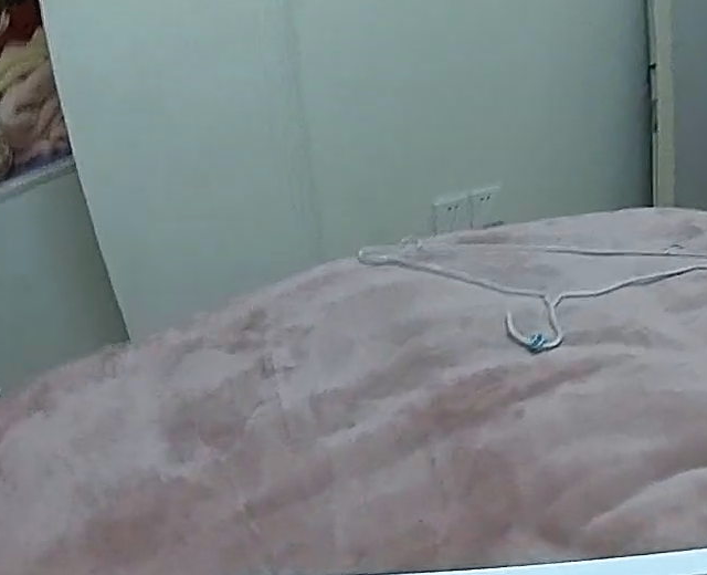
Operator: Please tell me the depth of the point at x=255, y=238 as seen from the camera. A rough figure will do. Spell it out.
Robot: One hundred twenty-four centimetres
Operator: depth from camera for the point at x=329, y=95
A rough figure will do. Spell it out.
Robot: One hundred twenty centimetres
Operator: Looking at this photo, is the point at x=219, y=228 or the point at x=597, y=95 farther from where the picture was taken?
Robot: The point at x=597, y=95
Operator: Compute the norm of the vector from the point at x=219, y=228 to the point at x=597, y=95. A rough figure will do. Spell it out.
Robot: Eighty-six centimetres
